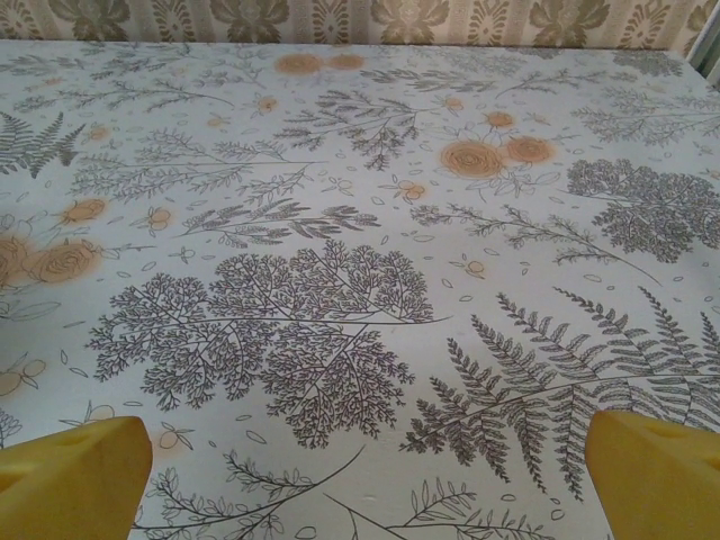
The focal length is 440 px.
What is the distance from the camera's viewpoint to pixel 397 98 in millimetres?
335

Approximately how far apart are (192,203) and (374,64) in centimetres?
20.8

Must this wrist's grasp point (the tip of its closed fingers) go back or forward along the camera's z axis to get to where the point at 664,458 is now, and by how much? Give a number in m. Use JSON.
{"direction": "back", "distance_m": 0.022}

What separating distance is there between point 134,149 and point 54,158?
50 millimetres

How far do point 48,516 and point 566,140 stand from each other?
32.8 centimetres

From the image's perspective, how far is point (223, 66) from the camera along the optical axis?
1.197 ft

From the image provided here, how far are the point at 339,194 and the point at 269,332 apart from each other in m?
0.100

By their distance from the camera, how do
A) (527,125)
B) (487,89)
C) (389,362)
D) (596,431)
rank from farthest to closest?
(487,89) → (527,125) → (389,362) → (596,431)

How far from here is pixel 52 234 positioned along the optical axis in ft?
0.777

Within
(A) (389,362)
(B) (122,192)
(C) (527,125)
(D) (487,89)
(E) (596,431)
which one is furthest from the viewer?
(D) (487,89)

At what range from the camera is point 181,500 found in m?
0.153

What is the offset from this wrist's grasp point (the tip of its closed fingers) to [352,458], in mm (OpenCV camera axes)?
(-5, 35, 70)

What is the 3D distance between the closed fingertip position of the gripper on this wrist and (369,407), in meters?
0.086

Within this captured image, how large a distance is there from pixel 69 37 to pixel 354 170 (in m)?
0.334

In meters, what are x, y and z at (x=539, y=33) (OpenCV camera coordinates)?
(0.162, -0.218, 0.400)

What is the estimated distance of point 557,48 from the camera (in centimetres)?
40.7

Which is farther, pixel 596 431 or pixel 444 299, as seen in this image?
pixel 444 299

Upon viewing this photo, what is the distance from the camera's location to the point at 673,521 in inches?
2.75

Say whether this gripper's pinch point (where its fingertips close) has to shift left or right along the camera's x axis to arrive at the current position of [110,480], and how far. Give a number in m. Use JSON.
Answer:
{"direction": "left", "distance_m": 0.048}

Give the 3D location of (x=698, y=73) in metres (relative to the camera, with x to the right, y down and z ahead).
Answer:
(0.305, -0.179, 0.396)

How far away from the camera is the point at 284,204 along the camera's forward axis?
0.255 m

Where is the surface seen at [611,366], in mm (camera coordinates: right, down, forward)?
(108, 42, 190)

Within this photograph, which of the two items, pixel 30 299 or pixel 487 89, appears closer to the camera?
pixel 30 299

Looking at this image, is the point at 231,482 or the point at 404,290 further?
the point at 404,290

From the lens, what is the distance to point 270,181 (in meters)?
0.268

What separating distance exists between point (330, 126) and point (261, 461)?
226mm

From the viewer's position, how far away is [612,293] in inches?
8.51
